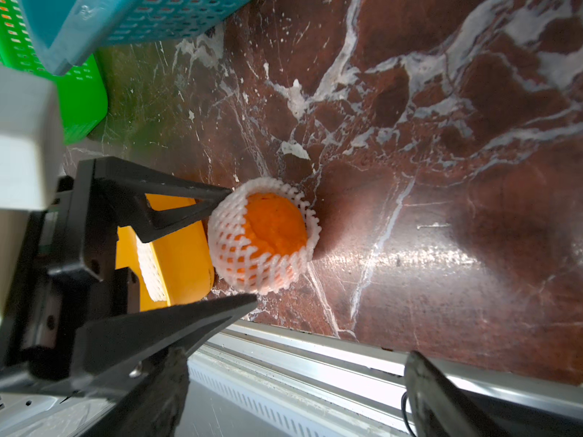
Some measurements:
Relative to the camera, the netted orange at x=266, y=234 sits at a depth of 151 mm.
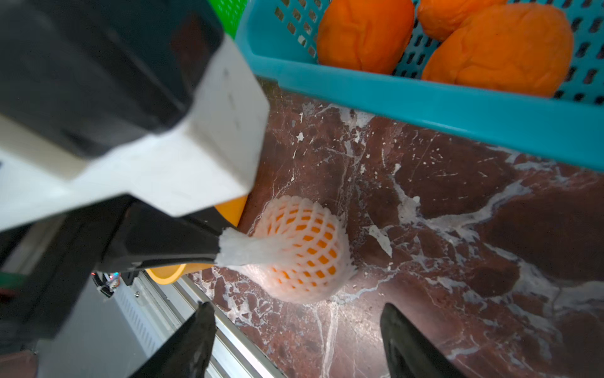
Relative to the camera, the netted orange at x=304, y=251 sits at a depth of 135 mm.
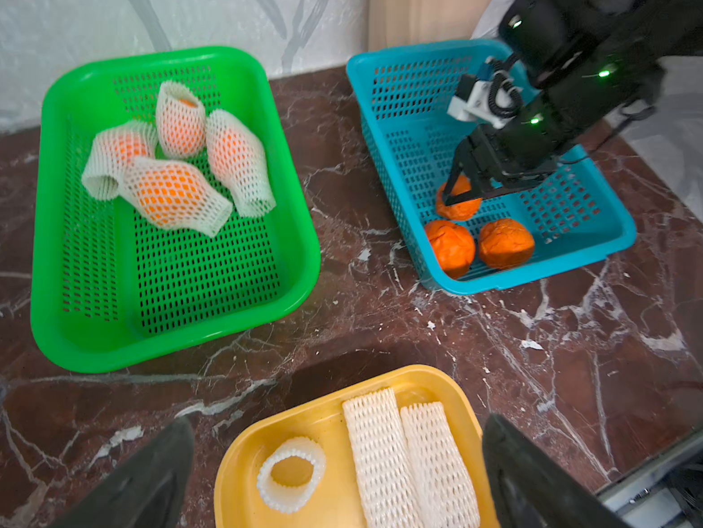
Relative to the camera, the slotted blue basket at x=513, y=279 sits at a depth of 320 mm.
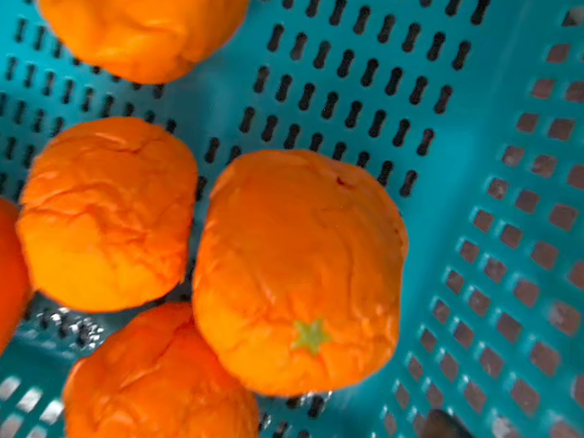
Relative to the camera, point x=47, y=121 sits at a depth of 177 mm.
